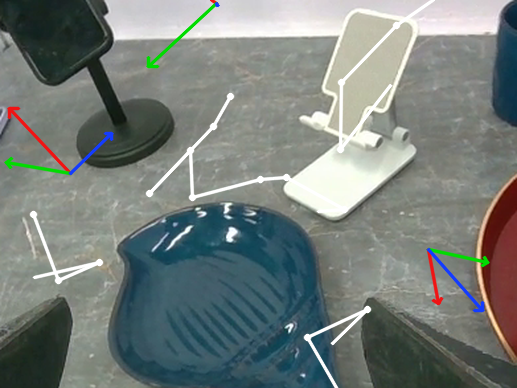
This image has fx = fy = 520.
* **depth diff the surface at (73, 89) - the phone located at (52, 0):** 273mm.
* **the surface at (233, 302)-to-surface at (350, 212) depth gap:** 61mm.
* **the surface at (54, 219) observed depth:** 499mm.
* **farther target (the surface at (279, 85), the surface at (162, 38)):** The surface at (162, 38).
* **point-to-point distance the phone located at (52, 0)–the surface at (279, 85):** 262mm.
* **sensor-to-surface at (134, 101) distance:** 610mm.
